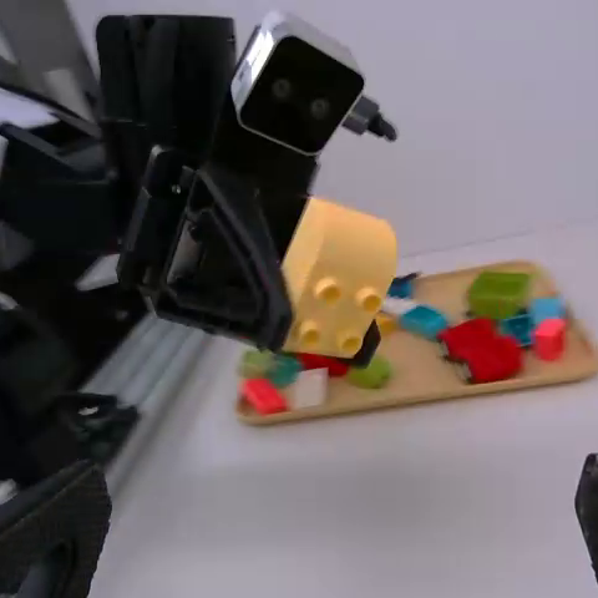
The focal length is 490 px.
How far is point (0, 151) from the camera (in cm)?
26.1
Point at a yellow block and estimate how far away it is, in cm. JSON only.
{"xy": [344, 254], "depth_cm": 15.6}
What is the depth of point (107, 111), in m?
0.255
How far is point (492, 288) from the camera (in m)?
0.561
